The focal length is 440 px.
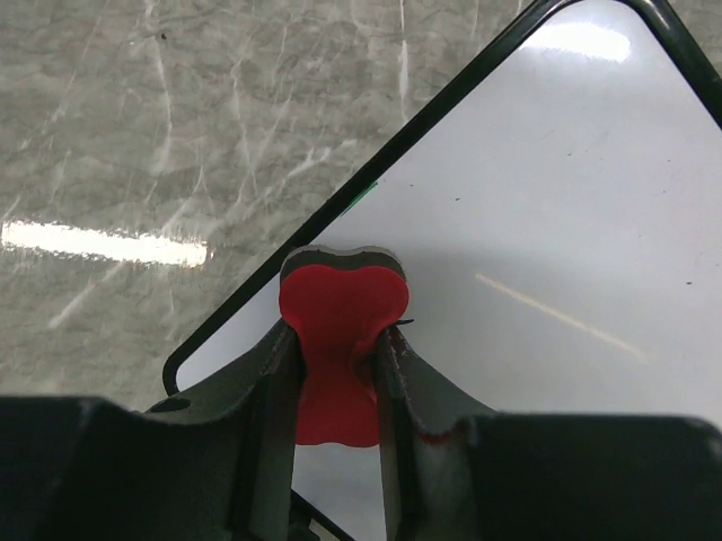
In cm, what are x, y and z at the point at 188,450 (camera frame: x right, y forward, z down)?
(-1.9, 4.8, 1.9)

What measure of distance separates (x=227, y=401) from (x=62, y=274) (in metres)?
0.16

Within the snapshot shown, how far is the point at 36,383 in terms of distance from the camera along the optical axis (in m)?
0.19

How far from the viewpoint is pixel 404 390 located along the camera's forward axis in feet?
0.28

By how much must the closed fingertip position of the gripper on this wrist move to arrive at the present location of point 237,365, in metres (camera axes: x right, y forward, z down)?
(-0.021, -0.051, 0.003)

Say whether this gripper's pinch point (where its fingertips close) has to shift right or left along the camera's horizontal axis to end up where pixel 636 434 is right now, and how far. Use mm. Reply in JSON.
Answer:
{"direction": "right", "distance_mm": 27}

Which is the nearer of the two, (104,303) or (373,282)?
(373,282)

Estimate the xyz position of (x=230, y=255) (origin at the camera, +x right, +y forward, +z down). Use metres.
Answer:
(-0.063, 0.216, -0.009)

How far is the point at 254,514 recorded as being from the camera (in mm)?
75

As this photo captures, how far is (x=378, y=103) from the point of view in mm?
242

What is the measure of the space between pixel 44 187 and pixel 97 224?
0.086 feet

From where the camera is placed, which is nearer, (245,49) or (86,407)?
(86,407)

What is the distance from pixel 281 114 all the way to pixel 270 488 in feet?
0.61

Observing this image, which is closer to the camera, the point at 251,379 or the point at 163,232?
the point at 251,379

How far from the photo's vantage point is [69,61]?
19.7 centimetres

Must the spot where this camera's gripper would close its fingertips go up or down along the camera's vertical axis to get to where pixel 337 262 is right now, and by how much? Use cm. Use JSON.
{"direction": "up", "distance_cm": 2.1}

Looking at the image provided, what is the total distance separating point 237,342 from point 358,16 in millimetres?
186

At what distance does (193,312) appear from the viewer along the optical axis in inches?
8.28

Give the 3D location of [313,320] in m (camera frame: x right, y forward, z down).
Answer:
(-0.013, 0.127, 0.014)

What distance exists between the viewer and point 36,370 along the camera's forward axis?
0.19m

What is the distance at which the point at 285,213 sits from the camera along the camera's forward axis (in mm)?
225

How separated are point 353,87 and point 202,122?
0.08 metres

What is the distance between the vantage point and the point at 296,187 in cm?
22.7

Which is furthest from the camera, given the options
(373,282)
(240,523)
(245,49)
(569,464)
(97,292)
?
(245,49)

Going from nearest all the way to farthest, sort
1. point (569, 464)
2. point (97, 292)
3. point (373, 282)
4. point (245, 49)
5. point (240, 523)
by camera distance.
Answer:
1. point (569, 464)
2. point (240, 523)
3. point (373, 282)
4. point (97, 292)
5. point (245, 49)

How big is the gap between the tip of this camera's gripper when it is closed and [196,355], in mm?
74

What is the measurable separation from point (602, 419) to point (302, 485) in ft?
0.63
